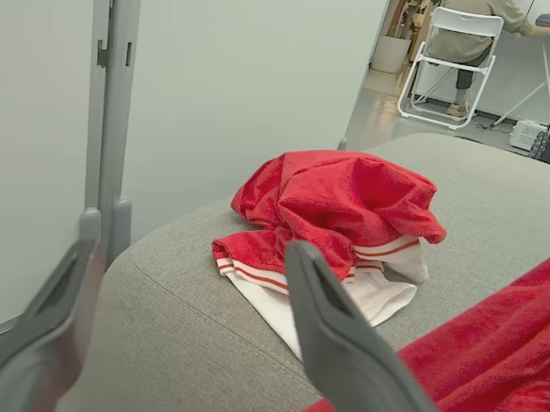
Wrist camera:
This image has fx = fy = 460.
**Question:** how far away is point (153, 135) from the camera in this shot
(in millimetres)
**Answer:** Maybe 782 millimetres.

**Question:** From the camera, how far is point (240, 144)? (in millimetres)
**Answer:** Somewhere near 1031 millimetres.

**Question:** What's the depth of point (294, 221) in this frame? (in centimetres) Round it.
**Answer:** Close to 40 centimetres.

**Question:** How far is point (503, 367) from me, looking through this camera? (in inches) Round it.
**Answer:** 8 inches or so.

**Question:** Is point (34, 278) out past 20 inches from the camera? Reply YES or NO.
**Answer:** YES.

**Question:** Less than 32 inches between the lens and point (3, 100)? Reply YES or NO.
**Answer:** YES.

